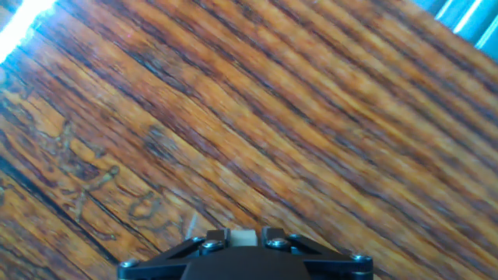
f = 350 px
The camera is 27.5 cm above the table.
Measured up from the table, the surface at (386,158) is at 0.0 cm.
